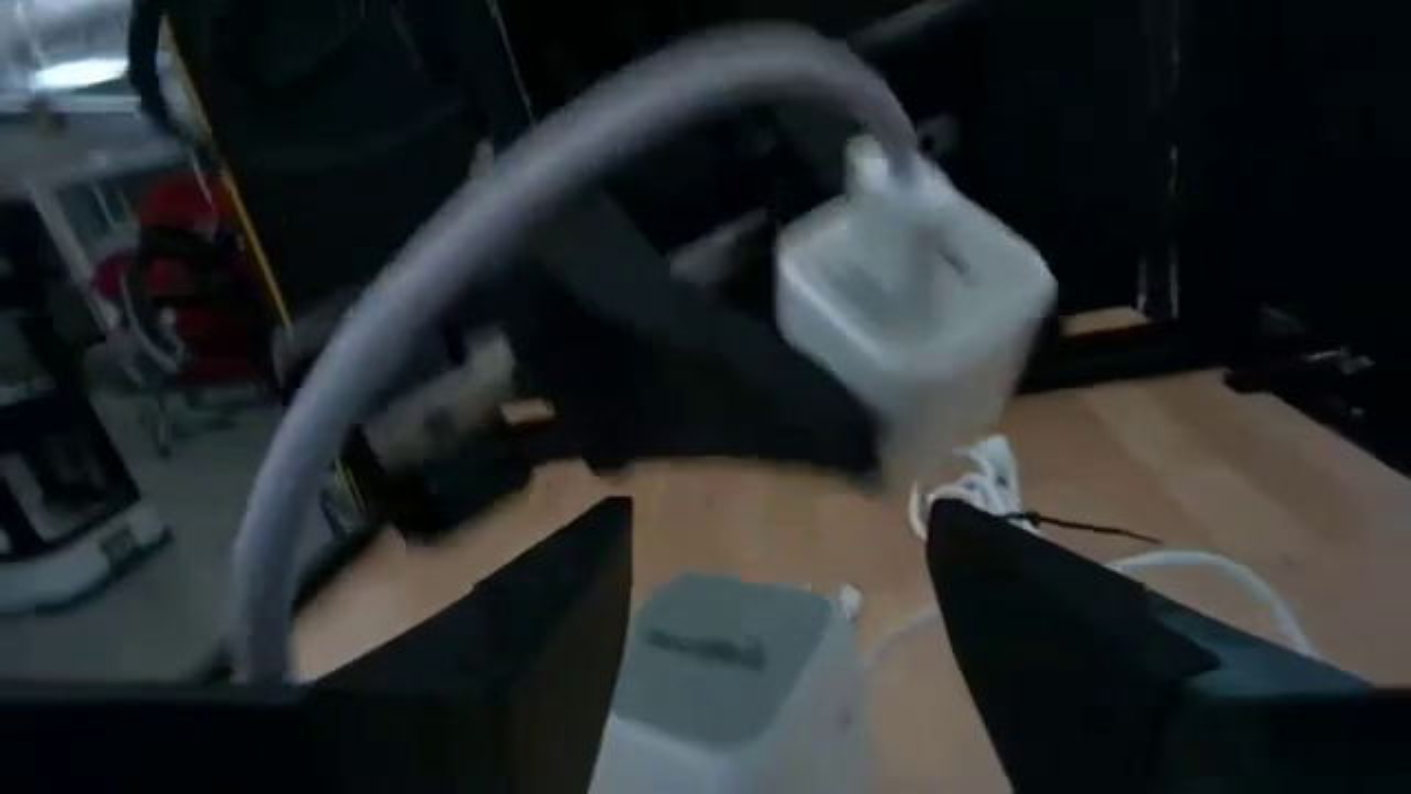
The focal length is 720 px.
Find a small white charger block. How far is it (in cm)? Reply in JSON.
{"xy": [918, 290], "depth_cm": 9.9}
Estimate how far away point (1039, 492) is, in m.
0.472
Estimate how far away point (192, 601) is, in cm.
235.7
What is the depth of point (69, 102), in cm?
359.6
